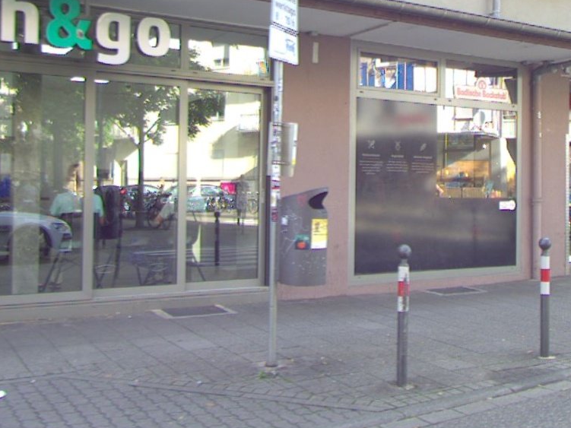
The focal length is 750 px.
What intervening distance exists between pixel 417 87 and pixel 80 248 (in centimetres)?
458

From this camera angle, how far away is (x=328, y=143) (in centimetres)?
880

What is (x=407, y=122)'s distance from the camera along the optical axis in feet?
30.7

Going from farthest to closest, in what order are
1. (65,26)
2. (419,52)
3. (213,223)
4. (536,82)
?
(213,223) > (536,82) > (419,52) > (65,26)

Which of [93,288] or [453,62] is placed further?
[453,62]

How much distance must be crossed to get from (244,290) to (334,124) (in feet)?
7.03

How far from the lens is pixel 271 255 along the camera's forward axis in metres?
5.66

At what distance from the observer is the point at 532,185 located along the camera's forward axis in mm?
10336

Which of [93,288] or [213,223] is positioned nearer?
[93,288]

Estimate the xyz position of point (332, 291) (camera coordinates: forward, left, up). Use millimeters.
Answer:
(8888, -565, -870)

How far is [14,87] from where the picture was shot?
7.38 metres

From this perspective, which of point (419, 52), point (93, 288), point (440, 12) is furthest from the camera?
point (419, 52)

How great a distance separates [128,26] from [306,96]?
2.26 m

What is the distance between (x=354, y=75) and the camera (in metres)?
10.6

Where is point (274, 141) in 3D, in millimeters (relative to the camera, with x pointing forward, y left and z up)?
(5708, 78, 542)

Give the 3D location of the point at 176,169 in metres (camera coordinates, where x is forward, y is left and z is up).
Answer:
(7.98, 1.14, 0.47)

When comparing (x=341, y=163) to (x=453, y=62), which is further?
(x=453, y=62)

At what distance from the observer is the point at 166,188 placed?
802 centimetres

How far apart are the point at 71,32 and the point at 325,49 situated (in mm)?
3108

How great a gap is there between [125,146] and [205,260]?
608cm

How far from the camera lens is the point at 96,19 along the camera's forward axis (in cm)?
695

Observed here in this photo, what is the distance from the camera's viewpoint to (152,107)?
1370cm

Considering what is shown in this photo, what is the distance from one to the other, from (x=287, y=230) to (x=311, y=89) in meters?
3.53
